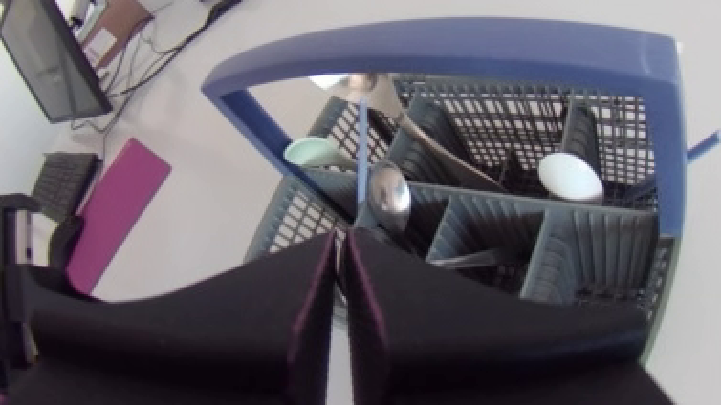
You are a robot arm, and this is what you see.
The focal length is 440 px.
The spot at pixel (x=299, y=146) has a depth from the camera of 10.1 in.
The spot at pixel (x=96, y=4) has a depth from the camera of 42.8 in.
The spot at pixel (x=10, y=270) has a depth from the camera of 6.5 in.
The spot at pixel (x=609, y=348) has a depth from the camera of 1.6 in.
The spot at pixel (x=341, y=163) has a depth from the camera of 10.7 in.
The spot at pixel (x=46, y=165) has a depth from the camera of 39.4 in.
